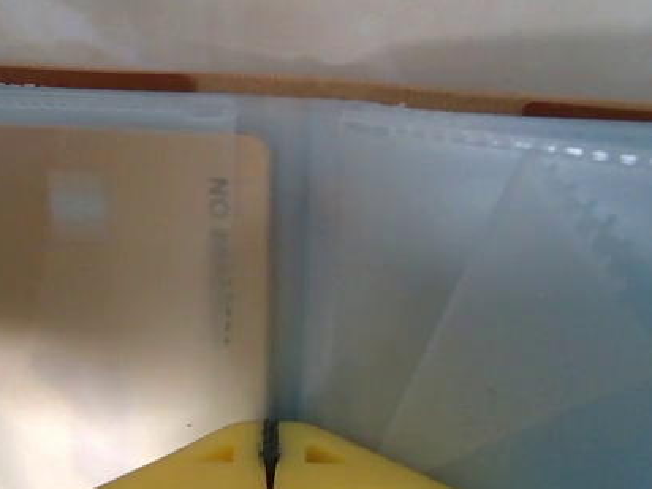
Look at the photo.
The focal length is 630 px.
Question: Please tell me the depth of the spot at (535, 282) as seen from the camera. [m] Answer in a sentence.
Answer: The picture puts the spot at (535, 282) at a depth of 0.076 m.

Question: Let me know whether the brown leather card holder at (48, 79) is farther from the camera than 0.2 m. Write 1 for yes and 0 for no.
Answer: 0

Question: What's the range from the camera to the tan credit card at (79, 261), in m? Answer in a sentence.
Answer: The tan credit card at (79, 261) sits 0.089 m from the camera.

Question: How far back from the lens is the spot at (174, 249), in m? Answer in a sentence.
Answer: The spot at (174, 249) has a depth from the camera of 0.085 m.

